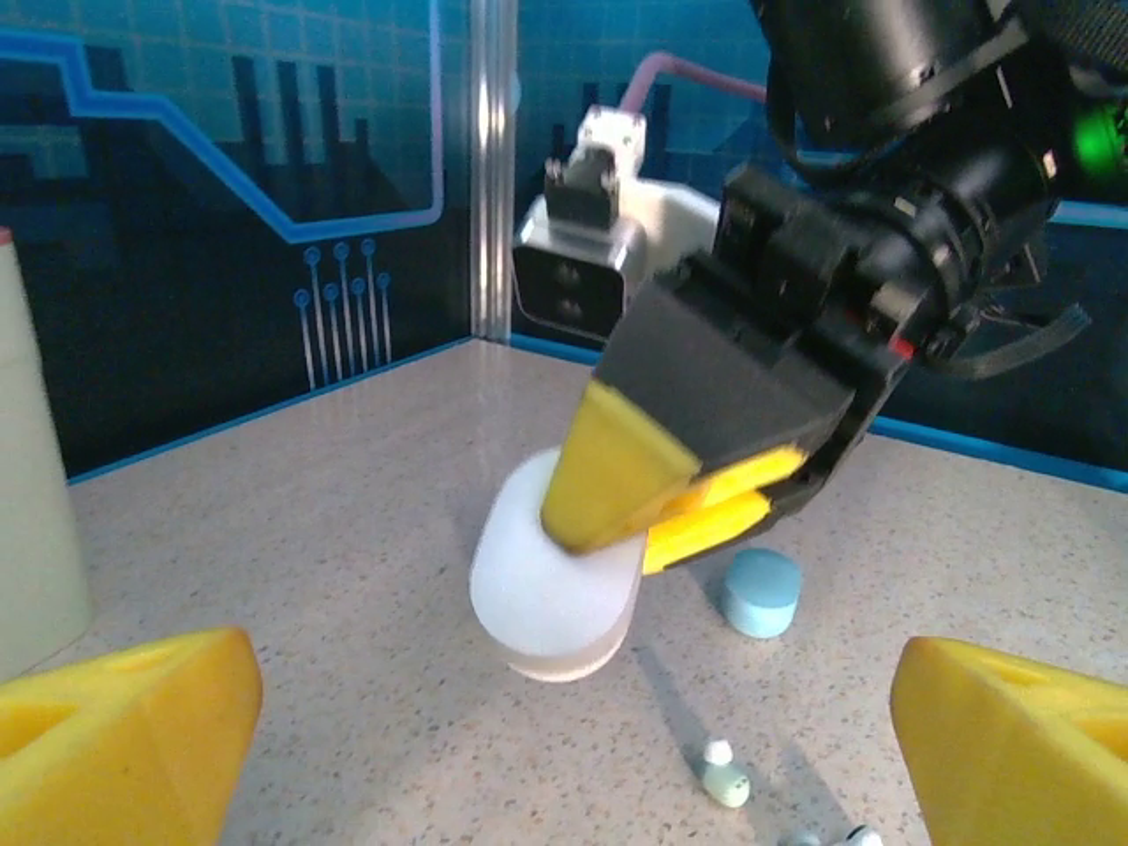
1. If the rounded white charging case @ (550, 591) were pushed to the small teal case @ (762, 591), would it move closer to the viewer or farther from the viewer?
farther
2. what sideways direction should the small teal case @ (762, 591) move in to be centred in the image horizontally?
left
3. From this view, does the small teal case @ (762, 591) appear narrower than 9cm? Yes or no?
yes
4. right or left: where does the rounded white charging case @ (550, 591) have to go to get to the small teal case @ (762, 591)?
right
